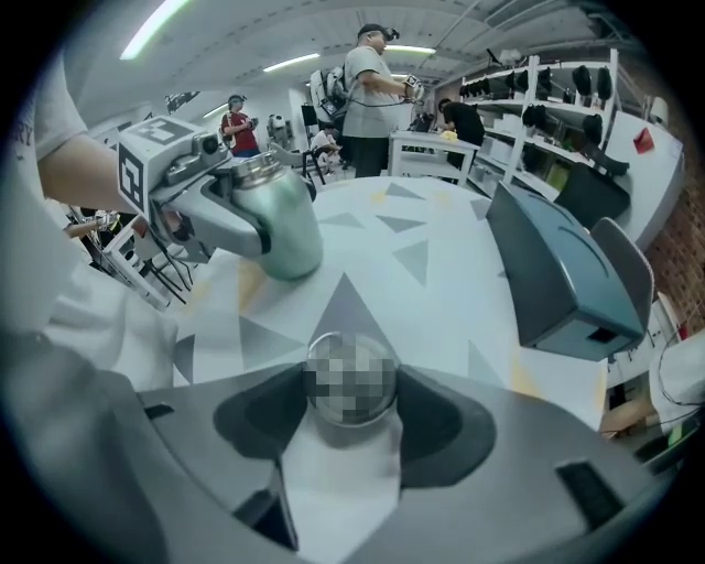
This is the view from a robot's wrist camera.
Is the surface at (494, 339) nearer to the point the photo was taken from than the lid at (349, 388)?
No
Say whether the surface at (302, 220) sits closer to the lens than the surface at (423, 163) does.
Yes
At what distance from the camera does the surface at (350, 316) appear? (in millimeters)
143 millimetres
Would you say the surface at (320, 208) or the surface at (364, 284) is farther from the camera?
The surface at (320, 208)
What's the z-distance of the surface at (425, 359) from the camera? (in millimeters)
116 millimetres
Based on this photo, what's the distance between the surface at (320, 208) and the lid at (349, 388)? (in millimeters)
281 millimetres
